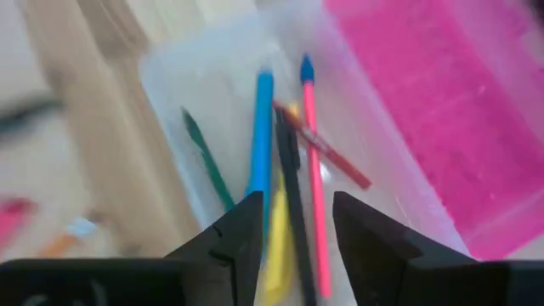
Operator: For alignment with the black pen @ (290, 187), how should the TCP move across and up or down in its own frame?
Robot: 0.002 metres to the right and 0.032 metres down
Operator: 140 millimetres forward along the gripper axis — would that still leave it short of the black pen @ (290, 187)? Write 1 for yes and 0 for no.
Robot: 0
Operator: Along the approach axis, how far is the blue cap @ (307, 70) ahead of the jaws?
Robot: 0.119 metres
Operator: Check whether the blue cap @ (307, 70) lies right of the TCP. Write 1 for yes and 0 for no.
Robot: 1
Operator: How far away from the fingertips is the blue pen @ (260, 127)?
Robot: 0.095 metres
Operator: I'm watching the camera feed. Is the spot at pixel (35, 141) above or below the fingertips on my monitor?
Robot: above
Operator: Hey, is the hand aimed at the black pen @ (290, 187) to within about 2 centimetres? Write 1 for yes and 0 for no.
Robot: 0
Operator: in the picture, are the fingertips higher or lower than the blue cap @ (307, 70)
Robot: lower
